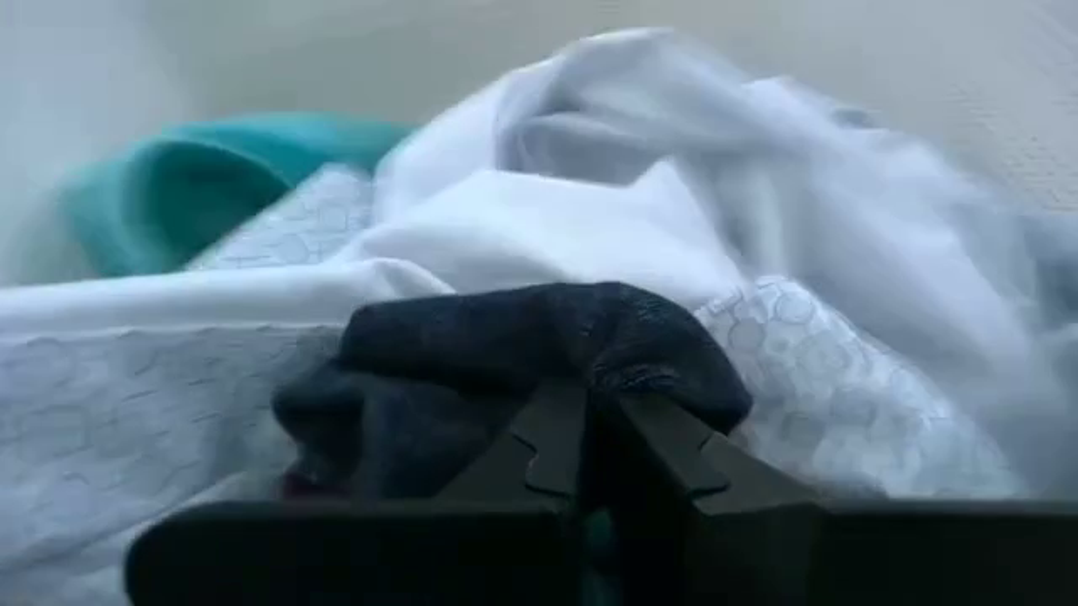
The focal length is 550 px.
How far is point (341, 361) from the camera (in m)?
0.094
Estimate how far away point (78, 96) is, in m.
0.185
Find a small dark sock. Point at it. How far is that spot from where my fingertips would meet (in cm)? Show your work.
Where the fingertips would meet: at (588, 394), depth ~ 10.9 cm
Small dark sock: at (507, 361), depth ~ 8.9 cm
Forward = object depth - fingertip depth = 8.9 - 10.9 = -2.0 cm
Right of the fingertips ~ -1.5 cm
Down from the fingertips ~ -0.9 cm
Distance = sqrt(forward**2 + right**2 + down**2) = sqrt((-2.0)**2 + (-1.5)**2 + (-0.9)**2) = 2.7 cm
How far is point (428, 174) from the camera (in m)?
0.134
